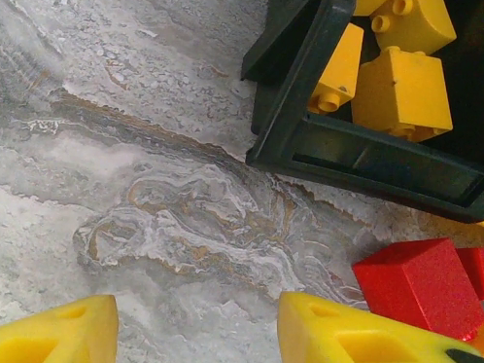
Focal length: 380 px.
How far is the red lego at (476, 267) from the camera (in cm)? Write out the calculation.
True span ≈ 2.0 cm
Endpoints: (476, 248), (476, 293)
Span in pixels = 293 - 248 = 45 px
Depth = focal length * true span / span in pixels = 380 * 2.0 / 45 = 16.9 cm
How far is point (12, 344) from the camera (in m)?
0.070
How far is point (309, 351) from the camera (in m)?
0.069
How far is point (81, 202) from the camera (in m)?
0.158
